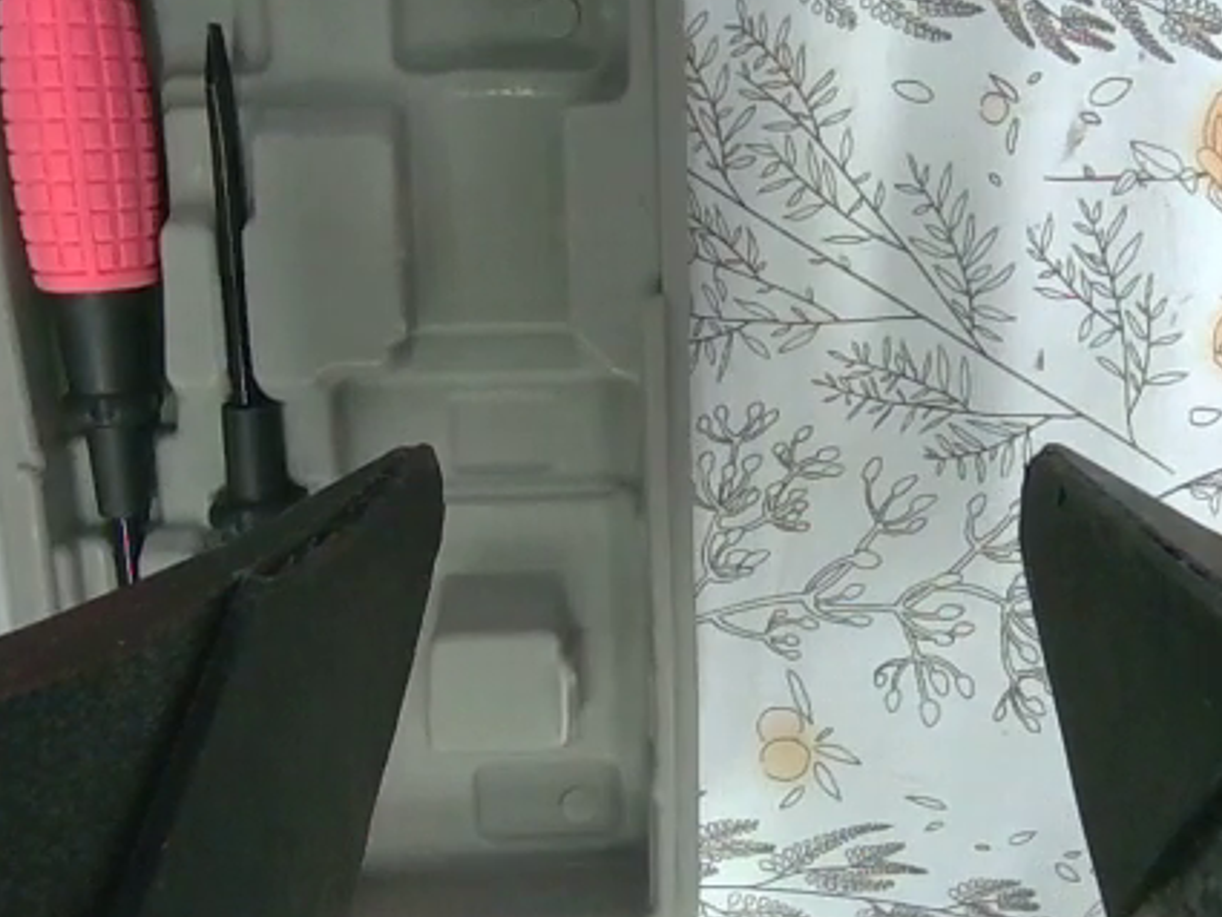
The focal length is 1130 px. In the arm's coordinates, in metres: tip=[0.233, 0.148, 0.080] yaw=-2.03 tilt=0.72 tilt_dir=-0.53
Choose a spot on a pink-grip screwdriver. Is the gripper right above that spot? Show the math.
Pink-grip screwdriver: pixel (73, 61)
Going straight down, the gripper lands at: (706, 370)
Gap right in the image ≈ -0.104 m
Gap up in the image ≈ 0.058 m
Image right, in the arm's axes = (cos(yaw), sin(yaw)) = (cos(-2.03), sin(-2.03)) = (-0.443, -0.896)
Image up, in the arm's axes = (-sin(yaw), cos(yaw)) = (0.896, -0.443)
Move = gap right × image right + gap up × image up = -0.104 × (-0.443, -0.896) + 0.058 × (0.896, -0.443) = (0.098, 0.067) m
Target = tip + move = (0.233, 0.148) + (0.098, 0.067) = (0.331, 0.215) m
Distance to move = √(0.098² + 0.067²) = 0.119 m
Lined up (within 0.02 m)? 0.119 ≥ 0.02, so no
